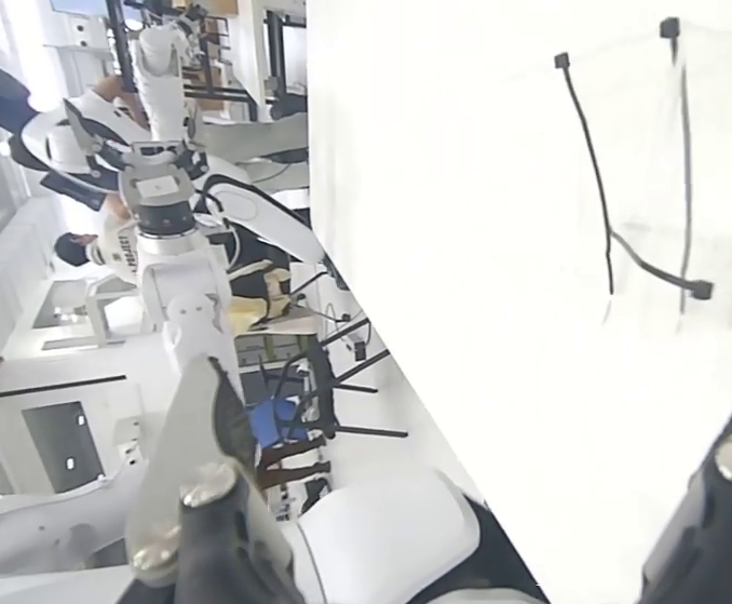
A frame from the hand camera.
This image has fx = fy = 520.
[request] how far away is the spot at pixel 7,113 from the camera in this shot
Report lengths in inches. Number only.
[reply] 72.4
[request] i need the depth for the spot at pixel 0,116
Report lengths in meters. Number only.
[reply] 1.841
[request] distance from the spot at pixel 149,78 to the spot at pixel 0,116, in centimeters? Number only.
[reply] 59.3
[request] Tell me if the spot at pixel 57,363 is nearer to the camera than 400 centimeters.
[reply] no
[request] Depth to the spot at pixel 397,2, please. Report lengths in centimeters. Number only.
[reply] 41.5
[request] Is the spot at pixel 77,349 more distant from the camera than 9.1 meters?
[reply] no
